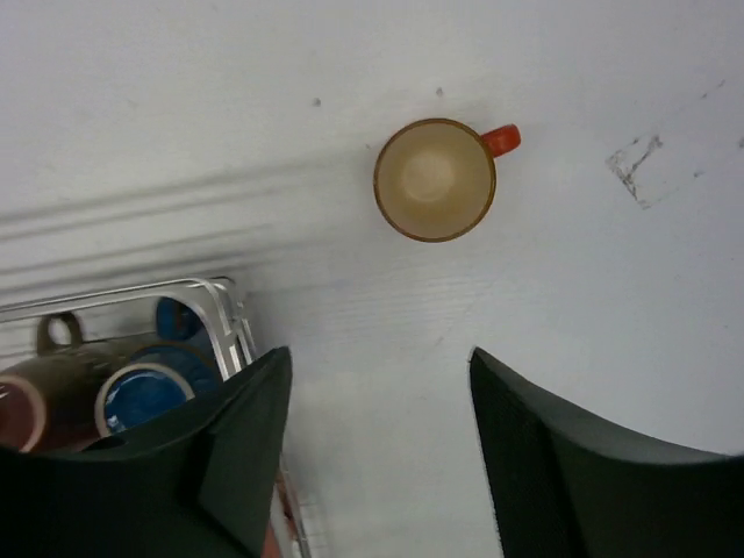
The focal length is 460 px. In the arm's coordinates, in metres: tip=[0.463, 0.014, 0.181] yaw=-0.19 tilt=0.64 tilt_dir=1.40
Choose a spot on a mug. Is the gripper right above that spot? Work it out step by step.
Mug: pixel (435, 169)
Spot straight below the gripper: (382, 256)
Offset right in the image ~ 0.029 m
Offset up in the image ~ 0.056 m
Image right, in the arm's axes = (cos(yaw), sin(yaw)) = (cos(-0.19), sin(-0.19)) = (0.982, -0.189)
Image up, in the arm's axes = (-sin(yaw), cos(yaw)) = (0.189, 0.982)
Move = offset right * image right + offset up * image up = 0.029 * (0.982, -0.189) + 0.056 * (0.189, 0.982) = (0.039, 0.050) m
New position = tip + move = (0.463, 0.014) + (0.039, 0.050) = (0.502, 0.064) m
Length of the move = sqrt(0.039**2 + 0.050**2) = 0.063 m
Lined up (within 0.02 m)? 0.063 >= 0.02, so no
